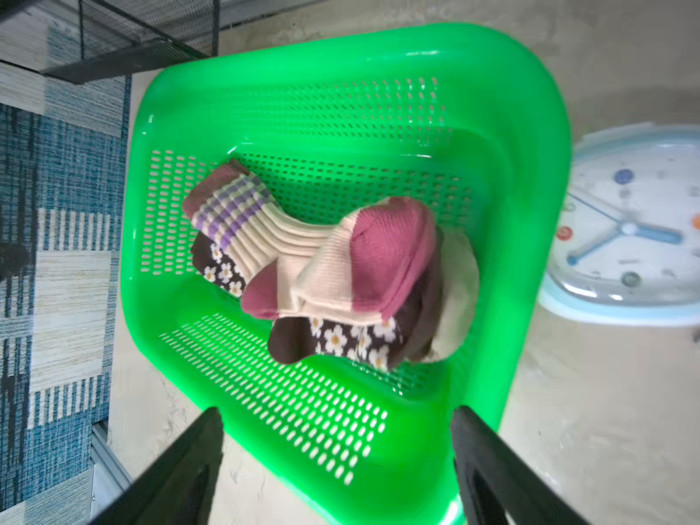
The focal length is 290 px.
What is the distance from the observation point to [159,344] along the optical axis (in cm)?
30.1

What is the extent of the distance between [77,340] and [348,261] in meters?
0.681

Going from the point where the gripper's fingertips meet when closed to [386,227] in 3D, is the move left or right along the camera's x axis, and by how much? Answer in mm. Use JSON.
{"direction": "right", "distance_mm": 24}

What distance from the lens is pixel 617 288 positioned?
0.167m

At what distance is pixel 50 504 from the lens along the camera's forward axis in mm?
589

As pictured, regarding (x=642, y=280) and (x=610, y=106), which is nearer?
(x=642, y=280)

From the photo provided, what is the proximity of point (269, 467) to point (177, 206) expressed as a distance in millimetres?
279

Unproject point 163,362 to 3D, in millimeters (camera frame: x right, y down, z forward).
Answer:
(-184, 92, 283)

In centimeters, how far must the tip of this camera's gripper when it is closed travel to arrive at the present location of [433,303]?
9.8

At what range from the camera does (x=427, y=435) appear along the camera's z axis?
21.5cm

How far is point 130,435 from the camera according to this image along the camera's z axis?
534mm

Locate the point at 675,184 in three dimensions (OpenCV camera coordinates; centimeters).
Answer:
(16.2, -3.6, 15.5)

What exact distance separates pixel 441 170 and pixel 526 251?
4.65 inches

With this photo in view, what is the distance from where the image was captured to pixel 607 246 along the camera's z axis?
0.552 ft

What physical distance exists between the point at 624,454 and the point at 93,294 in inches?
30.90

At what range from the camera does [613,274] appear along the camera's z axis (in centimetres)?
16.8

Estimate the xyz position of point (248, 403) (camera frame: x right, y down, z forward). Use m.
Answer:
(-0.085, 0.109, 0.243)

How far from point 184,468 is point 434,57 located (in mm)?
188

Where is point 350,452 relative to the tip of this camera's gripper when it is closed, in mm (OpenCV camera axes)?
(4, 77, 117)

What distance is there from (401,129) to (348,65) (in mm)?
63

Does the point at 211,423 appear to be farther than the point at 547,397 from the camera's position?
No

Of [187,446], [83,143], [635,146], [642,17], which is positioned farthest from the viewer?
[83,143]

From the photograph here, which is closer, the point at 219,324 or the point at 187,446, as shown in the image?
the point at 187,446

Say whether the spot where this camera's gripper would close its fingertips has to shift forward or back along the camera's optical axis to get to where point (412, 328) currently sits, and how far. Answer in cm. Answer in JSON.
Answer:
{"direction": "forward", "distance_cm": 7.8}

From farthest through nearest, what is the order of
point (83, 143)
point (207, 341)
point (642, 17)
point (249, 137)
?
point (83, 143), point (249, 137), point (207, 341), point (642, 17)

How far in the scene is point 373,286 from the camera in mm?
172

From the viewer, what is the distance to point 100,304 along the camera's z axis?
58.4 cm
